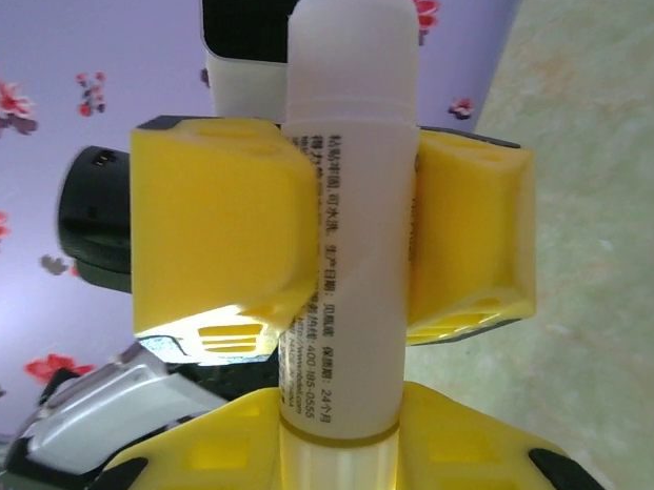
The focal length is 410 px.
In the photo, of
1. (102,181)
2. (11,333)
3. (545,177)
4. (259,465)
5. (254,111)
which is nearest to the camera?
(259,465)

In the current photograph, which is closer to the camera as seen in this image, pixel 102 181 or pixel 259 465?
pixel 259 465

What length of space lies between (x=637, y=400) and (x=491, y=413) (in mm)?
168

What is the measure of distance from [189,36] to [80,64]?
16.7 centimetres

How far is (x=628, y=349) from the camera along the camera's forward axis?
0.312 meters

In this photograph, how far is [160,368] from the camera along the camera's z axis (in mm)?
253

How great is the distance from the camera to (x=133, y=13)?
0.604 m

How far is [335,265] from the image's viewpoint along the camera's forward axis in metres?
0.065

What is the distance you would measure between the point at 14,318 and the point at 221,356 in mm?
808

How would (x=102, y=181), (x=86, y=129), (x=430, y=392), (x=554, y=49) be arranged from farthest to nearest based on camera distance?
(x=86, y=129) > (x=554, y=49) > (x=102, y=181) > (x=430, y=392)

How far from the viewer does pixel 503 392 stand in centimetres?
42.9

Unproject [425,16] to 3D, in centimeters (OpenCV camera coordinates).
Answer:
(16.0, -37.1, 66.0)

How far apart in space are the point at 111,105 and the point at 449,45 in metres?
0.552

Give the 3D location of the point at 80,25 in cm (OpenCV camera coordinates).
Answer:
(-36.1, -32.2, 59.8)

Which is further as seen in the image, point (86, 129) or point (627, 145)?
point (86, 129)

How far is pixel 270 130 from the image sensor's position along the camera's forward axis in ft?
0.238

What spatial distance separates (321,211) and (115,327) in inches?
30.69

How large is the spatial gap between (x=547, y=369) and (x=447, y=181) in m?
0.393

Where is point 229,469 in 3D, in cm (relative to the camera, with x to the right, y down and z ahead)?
(-1.5, 3.4, 6.1)

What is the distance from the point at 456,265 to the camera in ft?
0.200

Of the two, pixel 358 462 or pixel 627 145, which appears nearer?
pixel 358 462

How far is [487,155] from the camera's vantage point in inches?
2.53

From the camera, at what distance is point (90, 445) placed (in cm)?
30.8
